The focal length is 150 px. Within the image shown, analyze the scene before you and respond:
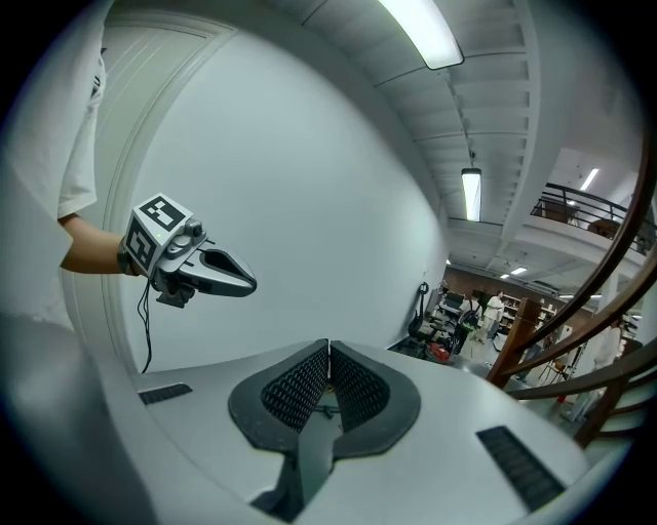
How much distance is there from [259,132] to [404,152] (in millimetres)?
1311

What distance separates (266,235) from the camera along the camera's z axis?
0.652 m

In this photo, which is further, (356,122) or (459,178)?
(459,178)

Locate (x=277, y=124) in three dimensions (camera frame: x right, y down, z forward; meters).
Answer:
(-0.233, -0.619, 0.532)

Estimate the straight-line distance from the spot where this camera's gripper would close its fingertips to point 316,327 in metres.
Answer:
0.966

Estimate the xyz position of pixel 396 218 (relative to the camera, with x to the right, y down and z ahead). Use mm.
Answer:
(600, -402, 1307)

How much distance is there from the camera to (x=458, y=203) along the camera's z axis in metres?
2.111

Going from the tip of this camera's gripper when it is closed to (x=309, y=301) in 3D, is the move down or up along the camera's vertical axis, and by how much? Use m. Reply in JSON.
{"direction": "down", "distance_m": 0.176}

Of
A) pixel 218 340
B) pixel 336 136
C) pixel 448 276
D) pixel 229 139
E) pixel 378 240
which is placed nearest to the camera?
pixel 229 139

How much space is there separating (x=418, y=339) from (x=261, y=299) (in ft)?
7.478

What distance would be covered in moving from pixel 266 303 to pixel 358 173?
0.935m

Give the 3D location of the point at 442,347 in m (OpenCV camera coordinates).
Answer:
(1.473, 1.096, 1.617)

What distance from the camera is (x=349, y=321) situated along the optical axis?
1214mm

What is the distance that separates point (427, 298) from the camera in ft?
9.260

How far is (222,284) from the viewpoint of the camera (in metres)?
0.180

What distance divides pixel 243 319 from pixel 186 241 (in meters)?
0.610

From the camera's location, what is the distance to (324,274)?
92.3 cm

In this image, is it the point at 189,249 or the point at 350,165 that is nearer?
the point at 189,249

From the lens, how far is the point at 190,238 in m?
0.181

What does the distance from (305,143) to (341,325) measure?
47.64 inches

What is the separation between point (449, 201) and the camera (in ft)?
7.134

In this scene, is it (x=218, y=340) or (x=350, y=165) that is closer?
(x=218, y=340)

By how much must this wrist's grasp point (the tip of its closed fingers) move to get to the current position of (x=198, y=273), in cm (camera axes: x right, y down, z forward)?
(-16.4, -4.0, 5.9)

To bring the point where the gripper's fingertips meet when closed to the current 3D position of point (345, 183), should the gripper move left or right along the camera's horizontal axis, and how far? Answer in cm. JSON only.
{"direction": "right", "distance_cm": 9.7}

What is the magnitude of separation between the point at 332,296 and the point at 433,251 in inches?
87.89

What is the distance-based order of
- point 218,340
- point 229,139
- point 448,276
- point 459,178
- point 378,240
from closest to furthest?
point 229,139 < point 218,340 < point 378,240 < point 459,178 < point 448,276

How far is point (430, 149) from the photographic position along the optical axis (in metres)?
1.292
